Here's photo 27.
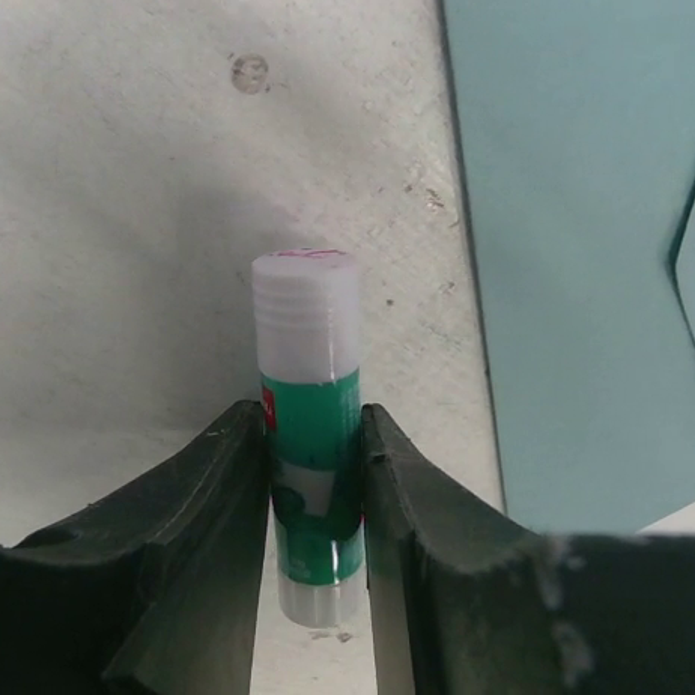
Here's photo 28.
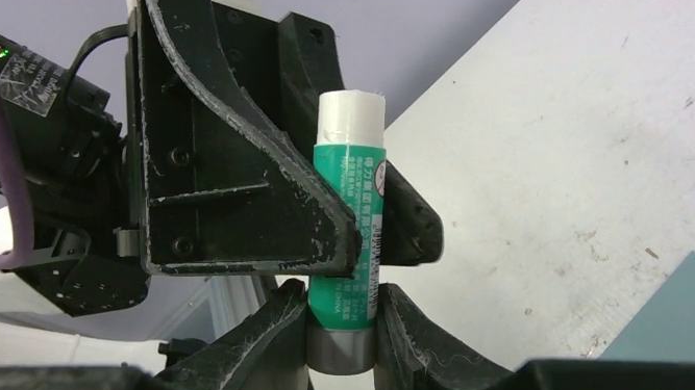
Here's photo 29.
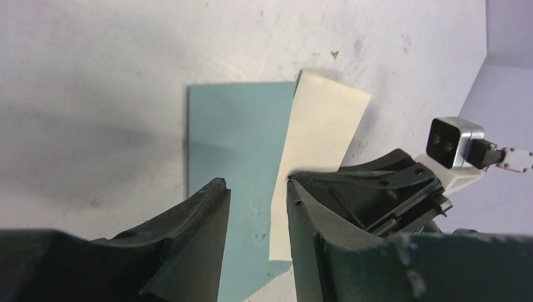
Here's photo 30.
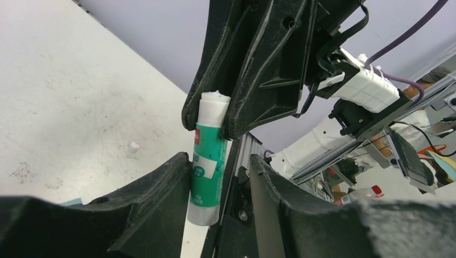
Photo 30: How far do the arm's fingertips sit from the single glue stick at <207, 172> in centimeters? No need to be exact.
Looks like 2 cm.
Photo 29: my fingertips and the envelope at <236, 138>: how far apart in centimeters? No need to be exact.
The envelope at <236, 138> is 6 cm away.
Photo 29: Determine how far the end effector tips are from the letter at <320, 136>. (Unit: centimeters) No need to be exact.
It's 11 cm.
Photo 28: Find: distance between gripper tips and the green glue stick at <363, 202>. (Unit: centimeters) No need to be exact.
Around 4 cm, I'd say.
